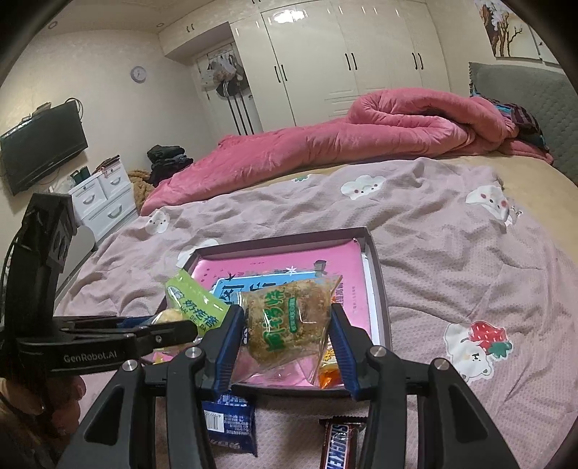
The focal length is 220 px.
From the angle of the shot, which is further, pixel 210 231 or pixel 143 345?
pixel 210 231

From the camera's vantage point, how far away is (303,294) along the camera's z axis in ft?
0.368

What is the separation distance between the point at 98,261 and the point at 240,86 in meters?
3.153

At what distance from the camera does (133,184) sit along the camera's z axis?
54.17 inches

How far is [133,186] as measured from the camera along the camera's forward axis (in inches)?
54.14

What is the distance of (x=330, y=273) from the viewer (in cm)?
29.8

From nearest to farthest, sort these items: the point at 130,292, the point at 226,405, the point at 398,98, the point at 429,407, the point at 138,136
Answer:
the point at 429,407, the point at 226,405, the point at 130,292, the point at 398,98, the point at 138,136

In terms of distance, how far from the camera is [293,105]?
7.006 feet

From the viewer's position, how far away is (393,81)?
66.92 inches

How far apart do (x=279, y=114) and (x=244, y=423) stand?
273.5 cm

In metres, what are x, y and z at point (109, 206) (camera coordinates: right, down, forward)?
(-1.252, -0.325, 1.171)

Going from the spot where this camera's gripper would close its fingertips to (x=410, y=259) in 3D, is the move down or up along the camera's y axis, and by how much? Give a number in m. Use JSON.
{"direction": "up", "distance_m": 0.028}

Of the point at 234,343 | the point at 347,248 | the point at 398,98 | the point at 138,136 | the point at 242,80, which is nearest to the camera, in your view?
the point at 234,343

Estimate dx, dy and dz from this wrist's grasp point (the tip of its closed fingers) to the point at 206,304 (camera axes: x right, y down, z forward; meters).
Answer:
(-0.077, 0.013, 0.066)

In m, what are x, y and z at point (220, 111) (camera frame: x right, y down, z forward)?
(-1.003, -2.153, 2.784)

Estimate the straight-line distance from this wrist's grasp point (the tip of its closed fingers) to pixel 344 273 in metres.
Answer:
0.176

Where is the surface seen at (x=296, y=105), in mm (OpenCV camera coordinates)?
(108, -1688, 2133)

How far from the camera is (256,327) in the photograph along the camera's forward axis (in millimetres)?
107

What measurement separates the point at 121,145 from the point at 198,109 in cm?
159.5

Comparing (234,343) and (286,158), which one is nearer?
(234,343)

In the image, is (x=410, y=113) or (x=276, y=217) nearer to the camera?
(x=276, y=217)

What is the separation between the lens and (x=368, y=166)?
468 millimetres

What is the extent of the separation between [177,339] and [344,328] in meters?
0.126

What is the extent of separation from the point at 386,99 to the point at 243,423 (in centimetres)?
107.6

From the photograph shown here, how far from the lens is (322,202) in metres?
0.431

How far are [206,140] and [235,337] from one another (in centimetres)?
348.8

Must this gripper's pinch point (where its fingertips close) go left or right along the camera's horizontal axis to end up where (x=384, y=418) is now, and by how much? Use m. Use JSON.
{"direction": "right", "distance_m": 0.026}
